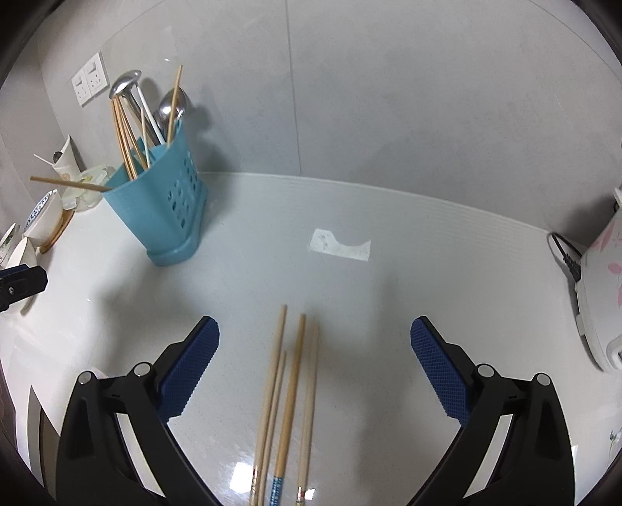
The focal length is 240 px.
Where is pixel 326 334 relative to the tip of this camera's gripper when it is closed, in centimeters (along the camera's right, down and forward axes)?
(0.8, 4.0, 9.0)

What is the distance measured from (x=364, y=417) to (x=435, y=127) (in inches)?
12.76

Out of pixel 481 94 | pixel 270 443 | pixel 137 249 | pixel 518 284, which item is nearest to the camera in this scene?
pixel 270 443

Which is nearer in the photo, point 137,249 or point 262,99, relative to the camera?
point 262,99

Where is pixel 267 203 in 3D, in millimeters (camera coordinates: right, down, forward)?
(-70, -70, 331)

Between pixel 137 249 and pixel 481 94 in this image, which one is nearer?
pixel 481 94

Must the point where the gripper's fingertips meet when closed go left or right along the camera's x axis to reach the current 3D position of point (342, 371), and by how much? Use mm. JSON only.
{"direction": "right", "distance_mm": 22}

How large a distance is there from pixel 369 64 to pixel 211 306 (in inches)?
12.70

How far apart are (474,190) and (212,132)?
414 millimetres

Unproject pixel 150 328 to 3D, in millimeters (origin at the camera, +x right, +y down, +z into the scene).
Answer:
(-195, 88, 221)

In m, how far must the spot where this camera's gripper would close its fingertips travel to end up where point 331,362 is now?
0.10

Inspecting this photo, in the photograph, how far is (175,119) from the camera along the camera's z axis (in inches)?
10.29

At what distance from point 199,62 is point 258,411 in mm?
423

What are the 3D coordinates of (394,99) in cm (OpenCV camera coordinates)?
(9.2, -18.0, 23.0)

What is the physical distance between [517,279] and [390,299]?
0.19 metres

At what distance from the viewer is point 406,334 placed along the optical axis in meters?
0.21

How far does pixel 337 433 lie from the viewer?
162 mm

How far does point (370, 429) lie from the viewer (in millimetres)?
162

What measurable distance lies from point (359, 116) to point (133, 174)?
29.6cm

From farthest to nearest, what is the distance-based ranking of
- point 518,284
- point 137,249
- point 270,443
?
1. point 137,249
2. point 518,284
3. point 270,443

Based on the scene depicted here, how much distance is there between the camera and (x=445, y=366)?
0.07m

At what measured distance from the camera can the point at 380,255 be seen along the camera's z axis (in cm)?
27.0

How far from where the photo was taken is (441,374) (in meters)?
0.08

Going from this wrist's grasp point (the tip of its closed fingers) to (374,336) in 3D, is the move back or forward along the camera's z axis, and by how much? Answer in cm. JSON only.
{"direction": "forward", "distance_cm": 8.6}

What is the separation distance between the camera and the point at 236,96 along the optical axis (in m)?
0.27

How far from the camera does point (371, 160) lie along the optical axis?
308 mm

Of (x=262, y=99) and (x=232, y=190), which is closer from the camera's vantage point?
(x=262, y=99)
